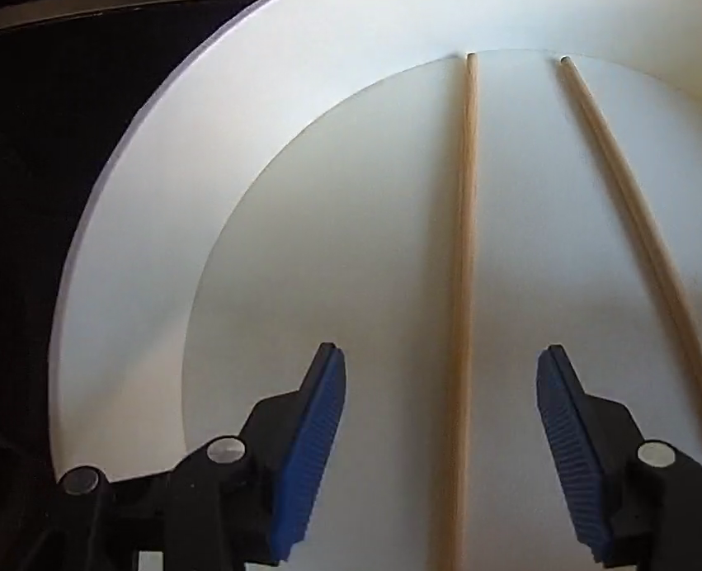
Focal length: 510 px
Question: does the spot at pixel [101, 15] sit closer to the lens than the spot at pixel [377, 313] does
Reply YES or NO.
Answer: NO

Question: The spot at pixel [101, 35] — depth in cm? A rough figure will do.
Answer: Around 25 centimetres.

Question: Where along the depth axis is the spot at pixel [250, 87], counting from the camera in cm? A rough figure will do.
Answer: 15 centimetres from the camera.

Question: If I'm looking through this camera, how far away is the spot at pixel [412, 493] in cm? A rough figure will do.
Answer: 14 centimetres, roughly.

Question: Tell me the distance between the camera and the spot at pixel [430, 335]. Give it in cm. A rough figure will do.
Answer: It's roughly 16 centimetres from the lens.

Question: How far does the spot at pixel [51, 261] lie from the point of view of this shot in cm? A rough figure will do.
Answer: The depth is 19 centimetres.

